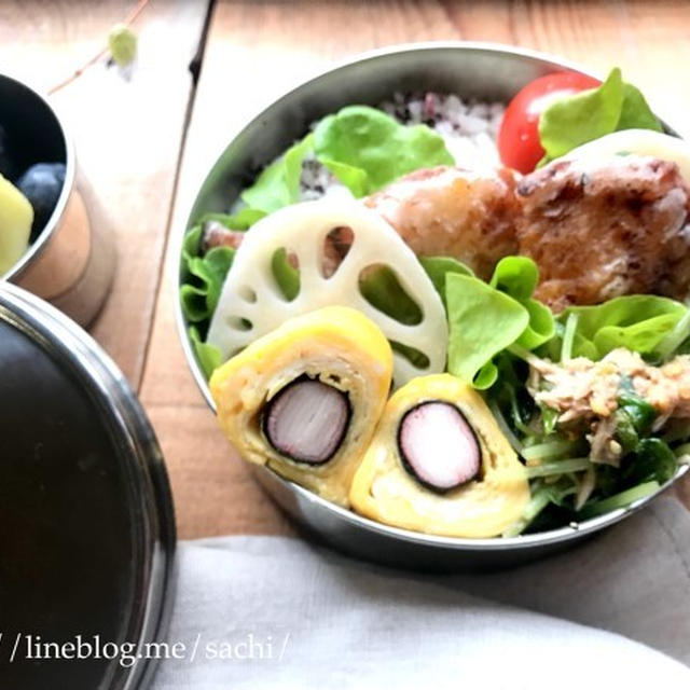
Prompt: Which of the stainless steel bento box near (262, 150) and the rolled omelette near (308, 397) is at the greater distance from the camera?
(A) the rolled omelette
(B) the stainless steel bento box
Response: (B) the stainless steel bento box

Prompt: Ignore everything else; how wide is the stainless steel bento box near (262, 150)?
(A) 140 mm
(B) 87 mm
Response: (A) 140 mm

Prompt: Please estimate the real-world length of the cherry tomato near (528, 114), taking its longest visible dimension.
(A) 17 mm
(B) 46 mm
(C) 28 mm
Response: (C) 28 mm

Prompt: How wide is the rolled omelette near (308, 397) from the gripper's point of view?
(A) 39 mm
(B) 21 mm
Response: (A) 39 mm

